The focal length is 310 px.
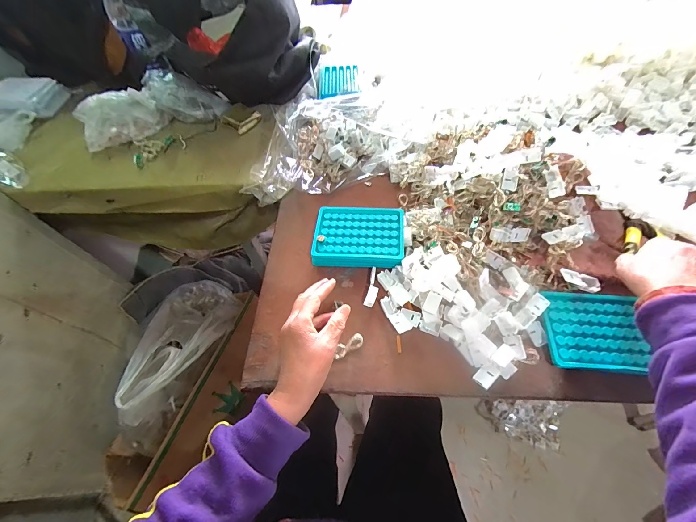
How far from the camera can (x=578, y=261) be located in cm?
42.4

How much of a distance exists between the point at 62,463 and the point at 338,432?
2.101 feet

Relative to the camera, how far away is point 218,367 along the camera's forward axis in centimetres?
62.7

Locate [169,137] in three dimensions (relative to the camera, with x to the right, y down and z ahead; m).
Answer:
(-0.364, -0.252, 0.627)

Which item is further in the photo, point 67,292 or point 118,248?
point 118,248

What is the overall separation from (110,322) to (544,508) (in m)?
1.251

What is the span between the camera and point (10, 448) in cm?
52.5

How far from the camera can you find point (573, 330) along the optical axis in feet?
1.238

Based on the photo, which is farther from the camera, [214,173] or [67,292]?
[67,292]

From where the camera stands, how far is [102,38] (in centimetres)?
76.0

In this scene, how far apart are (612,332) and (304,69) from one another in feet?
2.311

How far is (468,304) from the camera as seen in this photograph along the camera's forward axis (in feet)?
1.256

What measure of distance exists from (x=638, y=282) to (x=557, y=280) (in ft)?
0.275

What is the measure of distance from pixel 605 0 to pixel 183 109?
1.062 m

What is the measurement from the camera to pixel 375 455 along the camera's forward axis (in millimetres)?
552

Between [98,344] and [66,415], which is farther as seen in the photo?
[98,344]

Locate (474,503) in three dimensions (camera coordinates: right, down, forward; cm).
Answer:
(35.7, 68.2, 86.5)

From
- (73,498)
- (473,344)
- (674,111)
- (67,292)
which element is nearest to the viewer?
(473,344)

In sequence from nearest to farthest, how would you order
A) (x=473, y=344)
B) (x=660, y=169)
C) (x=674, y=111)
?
(x=473, y=344)
(x=660, y=169)
(x=674, y=111)

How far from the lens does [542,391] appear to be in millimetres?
347

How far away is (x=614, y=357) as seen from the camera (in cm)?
35.6

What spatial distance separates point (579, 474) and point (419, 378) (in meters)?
0.884

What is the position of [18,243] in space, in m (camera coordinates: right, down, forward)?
(-0.654, -0.035, 0.610)
